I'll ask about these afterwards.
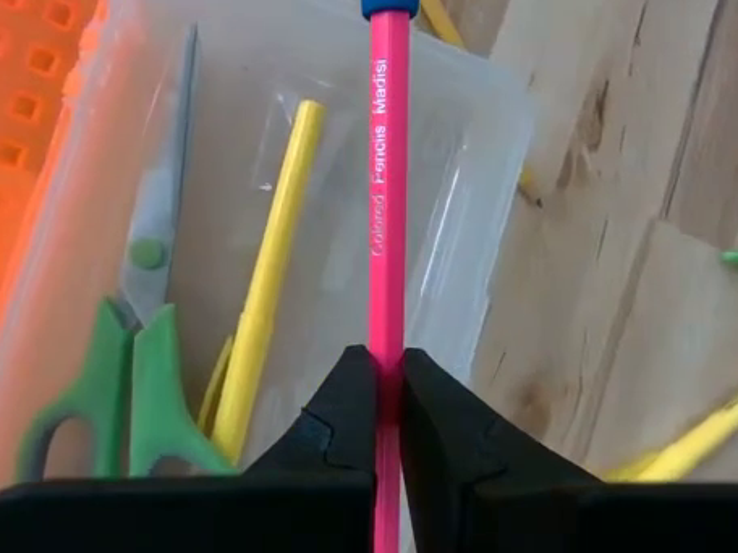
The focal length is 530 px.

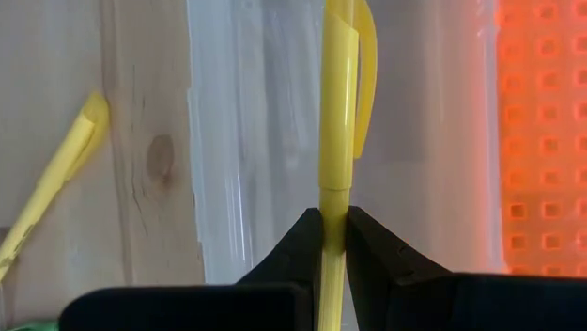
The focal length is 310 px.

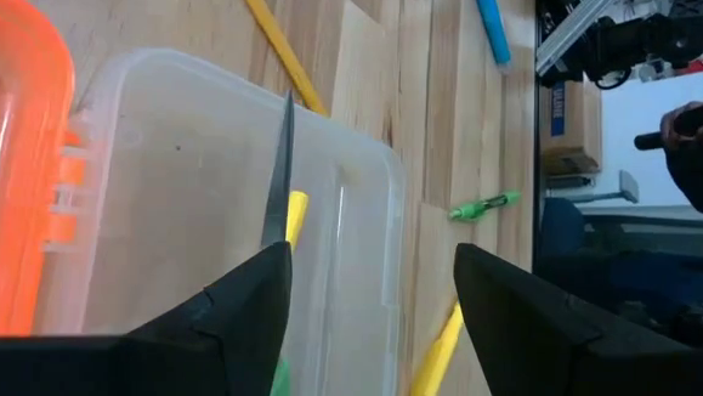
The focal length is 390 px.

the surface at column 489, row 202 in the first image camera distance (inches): 7.3
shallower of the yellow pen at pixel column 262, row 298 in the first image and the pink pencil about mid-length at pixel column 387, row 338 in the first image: pink pencil about mid-length
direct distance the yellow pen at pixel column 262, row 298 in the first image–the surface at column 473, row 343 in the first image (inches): 3.3
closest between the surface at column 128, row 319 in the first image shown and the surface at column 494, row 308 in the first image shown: surface at column 128, row 319 in the first image shown
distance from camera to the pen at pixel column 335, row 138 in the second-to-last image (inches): 3.7
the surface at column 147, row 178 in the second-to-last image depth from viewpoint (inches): 7.2
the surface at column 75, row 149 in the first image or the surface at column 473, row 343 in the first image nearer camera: surface at column 75, row 149 in the first image
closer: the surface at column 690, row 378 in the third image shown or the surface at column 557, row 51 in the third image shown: surface at column 690, row 378 in the third image shown
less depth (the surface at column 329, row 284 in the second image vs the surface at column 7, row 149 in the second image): surface at column 329, row 284 in the second image
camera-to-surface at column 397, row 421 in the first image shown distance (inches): 3.6
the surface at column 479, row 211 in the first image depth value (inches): 7.4
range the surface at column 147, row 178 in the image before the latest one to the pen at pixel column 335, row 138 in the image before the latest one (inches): 5.3
